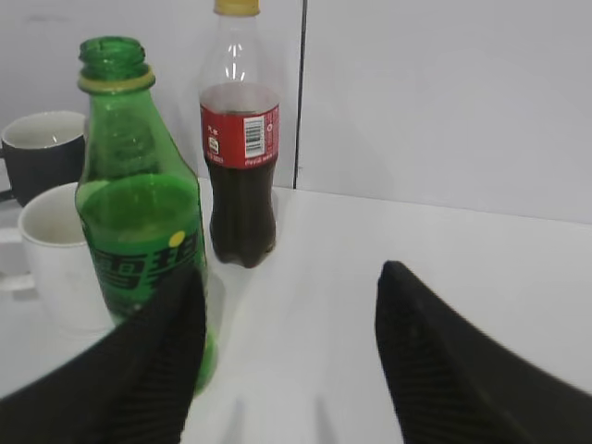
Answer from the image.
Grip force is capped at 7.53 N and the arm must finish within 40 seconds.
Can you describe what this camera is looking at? A few drink containers are grouped on the left side of a pale surface: a green bottle, a dark soda bottle with a red label, and white and black cup-like items. The right side of the surface is empty, and two dark gripper fingers reach in from the bottom.
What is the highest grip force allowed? 7.53 N
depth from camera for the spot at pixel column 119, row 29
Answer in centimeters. 49.2
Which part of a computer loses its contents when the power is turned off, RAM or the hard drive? RAM
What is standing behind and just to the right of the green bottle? It is a clear bottle of dark soda with a red label.
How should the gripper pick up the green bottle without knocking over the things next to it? Close gently around its body from the open right side, keep it upright, and lift it straight up before moving away.
